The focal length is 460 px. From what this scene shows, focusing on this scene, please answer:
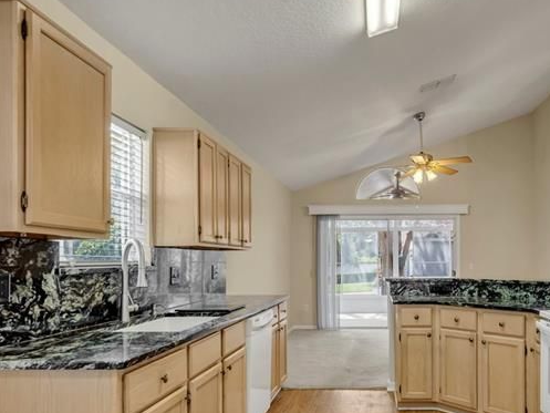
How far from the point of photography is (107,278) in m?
2.81

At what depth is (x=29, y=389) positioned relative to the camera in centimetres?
172

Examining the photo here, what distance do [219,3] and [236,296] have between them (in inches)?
117

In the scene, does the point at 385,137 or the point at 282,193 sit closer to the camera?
the point at 385,137

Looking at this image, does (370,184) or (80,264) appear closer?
(80,264)

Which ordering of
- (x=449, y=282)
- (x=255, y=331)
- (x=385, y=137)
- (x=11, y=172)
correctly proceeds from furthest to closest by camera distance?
1. (x=385, y=137)
2. (x=449, y=282)
3. (x=255, y=331)
4. (x=11, y=172)

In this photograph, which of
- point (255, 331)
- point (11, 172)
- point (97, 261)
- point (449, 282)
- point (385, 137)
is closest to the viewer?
point (11, 172)

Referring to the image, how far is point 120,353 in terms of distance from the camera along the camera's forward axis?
1792 millimetres

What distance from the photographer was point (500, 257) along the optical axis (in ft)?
24.9

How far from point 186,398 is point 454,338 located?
2193 mm

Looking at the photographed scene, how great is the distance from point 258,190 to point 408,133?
2.44 metres

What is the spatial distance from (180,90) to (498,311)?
283cm

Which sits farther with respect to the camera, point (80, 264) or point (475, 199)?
point (475, 199)

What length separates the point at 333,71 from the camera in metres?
3.76

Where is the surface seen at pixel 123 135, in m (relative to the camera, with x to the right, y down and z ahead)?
(-0.89, -0.41, 3.18)

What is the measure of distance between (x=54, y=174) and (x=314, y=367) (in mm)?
4068

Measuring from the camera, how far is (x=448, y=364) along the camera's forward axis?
339 centimetres

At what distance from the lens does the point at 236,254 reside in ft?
17.2

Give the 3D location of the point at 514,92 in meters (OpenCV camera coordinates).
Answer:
(3.35, -1.59, 6.10)

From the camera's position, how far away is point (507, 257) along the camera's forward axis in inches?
297

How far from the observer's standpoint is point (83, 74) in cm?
210

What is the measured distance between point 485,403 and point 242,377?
5.87 ft

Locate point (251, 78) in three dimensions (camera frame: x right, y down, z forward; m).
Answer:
(-0.12, -0.91, 3.57)
